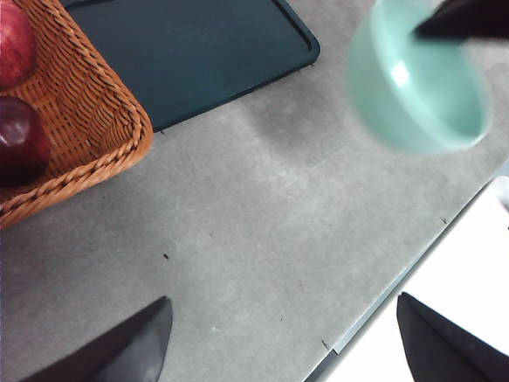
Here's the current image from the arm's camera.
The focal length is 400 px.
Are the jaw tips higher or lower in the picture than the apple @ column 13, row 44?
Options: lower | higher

lower

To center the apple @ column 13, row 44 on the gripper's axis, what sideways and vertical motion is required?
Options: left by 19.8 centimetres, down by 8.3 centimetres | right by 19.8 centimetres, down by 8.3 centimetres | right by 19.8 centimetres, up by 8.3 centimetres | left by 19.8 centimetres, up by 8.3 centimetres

left by 19.8 centimetres, up by 8.3 centimetres

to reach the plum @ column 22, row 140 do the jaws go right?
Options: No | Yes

No

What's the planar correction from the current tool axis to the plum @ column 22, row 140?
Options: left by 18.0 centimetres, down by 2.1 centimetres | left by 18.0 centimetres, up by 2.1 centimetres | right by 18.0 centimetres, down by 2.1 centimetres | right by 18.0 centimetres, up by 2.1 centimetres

left by 18.0 centimetres, up by 2.1 centimetres

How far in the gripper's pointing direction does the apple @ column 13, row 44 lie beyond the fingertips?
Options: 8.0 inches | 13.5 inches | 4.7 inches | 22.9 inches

8.0 inches

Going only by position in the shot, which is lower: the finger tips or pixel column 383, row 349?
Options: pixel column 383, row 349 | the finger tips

pixel column 383, row 349

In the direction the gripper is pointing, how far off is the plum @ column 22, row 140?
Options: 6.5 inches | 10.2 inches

6.5 inches

